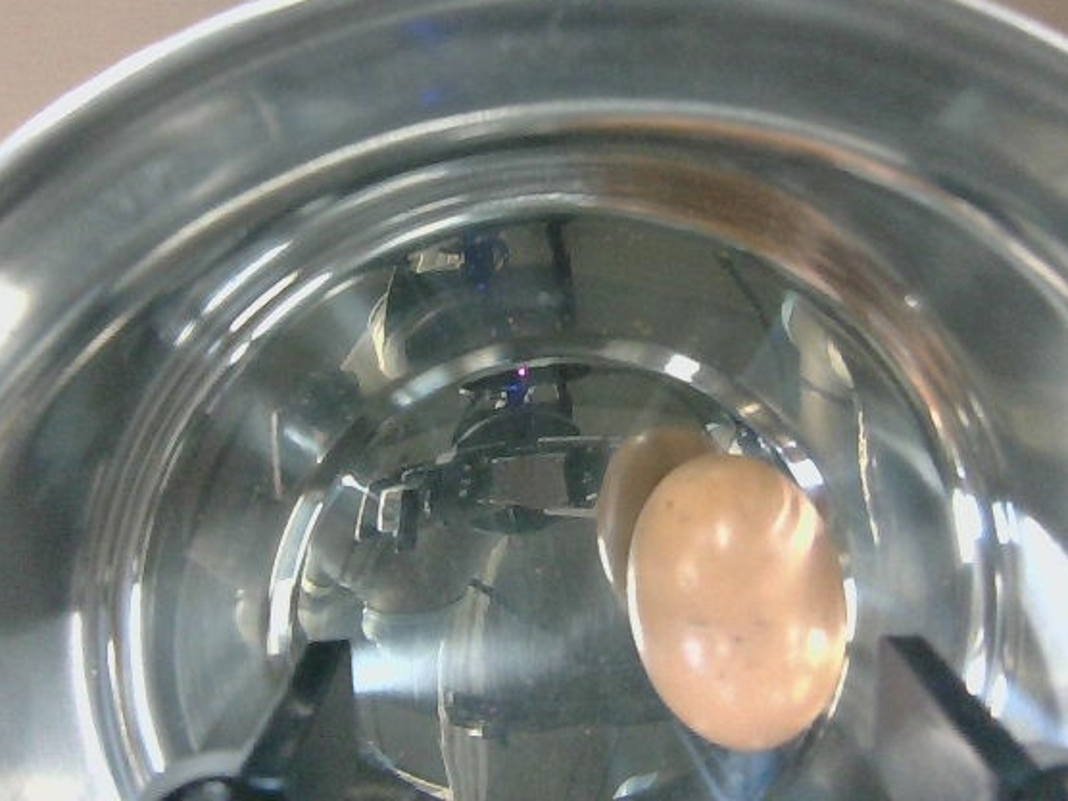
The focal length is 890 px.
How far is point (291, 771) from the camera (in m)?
0.112
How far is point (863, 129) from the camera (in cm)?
12.2
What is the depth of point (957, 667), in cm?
19.6
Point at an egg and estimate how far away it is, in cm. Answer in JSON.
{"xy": [734, 575], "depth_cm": 16.6}
